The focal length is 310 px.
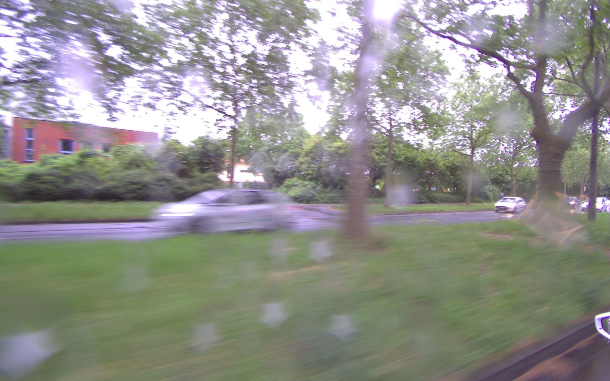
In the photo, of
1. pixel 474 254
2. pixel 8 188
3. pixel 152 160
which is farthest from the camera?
pixel 152 160

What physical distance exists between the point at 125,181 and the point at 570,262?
2275 centimetres

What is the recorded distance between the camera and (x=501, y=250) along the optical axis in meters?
5.54

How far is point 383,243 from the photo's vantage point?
18.0ft

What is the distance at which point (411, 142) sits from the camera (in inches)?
1138

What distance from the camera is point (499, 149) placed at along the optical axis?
36029mm

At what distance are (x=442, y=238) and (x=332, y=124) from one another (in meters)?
17.7

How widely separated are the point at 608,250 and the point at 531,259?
3151 millimetres

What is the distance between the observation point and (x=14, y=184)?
17726 mm

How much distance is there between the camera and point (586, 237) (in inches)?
313

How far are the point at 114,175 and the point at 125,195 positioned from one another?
523cm

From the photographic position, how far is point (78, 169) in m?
19.9

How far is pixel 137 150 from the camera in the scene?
2442cm

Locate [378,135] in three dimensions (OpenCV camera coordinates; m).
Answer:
(6.74, -5.21, 29.63)

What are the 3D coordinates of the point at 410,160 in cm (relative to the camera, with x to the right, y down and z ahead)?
(1106, -333, 3335)

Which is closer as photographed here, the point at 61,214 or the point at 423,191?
the point at 61,214

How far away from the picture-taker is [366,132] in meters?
6.12

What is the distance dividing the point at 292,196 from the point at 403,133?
1989 centimetres

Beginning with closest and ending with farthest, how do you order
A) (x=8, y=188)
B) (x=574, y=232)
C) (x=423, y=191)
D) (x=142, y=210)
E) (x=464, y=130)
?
(x=574, y=232)
(x=142, y=210)
(x=8, y=188)
(x=464, y=130)
(x=423, y=191)

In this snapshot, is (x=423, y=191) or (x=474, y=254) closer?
(x=474, y=254)

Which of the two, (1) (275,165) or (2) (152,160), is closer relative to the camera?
(2) (152,160)

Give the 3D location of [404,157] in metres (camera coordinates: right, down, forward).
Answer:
(10.34, -3.54, 33.11)

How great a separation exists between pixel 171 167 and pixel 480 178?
4211 cm
